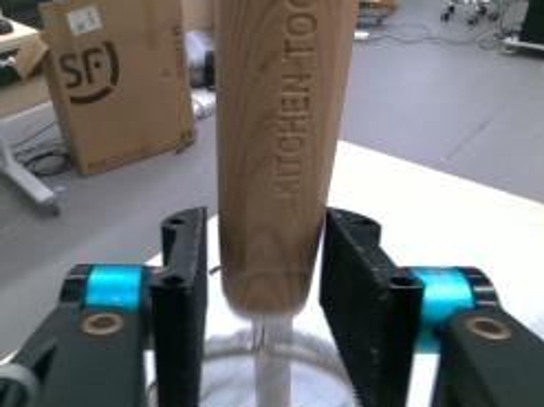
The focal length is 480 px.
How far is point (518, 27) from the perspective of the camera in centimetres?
321.6

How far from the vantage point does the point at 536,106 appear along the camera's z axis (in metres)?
2.391

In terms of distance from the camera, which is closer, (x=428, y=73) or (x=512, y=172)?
(x=512, y=172)

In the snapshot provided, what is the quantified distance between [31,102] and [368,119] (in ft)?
5.570

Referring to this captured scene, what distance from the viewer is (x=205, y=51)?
2475 mm

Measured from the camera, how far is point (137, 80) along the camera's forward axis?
71.19 inches

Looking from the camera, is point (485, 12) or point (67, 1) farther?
point (485, 12)

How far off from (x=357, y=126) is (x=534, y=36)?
4.604 ft

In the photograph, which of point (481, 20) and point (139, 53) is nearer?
point (139, 53)

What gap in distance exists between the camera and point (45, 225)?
5.232 ft

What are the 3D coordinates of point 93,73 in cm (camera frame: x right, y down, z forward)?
(-64.8, -47.0, 169.2)

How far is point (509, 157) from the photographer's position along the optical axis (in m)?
1.997

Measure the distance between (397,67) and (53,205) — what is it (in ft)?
6.762

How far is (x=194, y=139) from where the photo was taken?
210.3 centimetres

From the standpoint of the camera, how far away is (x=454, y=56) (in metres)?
2.971

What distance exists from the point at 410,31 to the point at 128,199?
2479 millimetres

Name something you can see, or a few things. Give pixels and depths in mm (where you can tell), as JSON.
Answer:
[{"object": "box", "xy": [117, 71], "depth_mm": 1746}, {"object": "wooden handle", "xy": [274, 128]}, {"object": "metal post", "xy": [274, 401]}]

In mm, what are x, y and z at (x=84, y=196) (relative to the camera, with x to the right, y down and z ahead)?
(-708, -25, 1743)
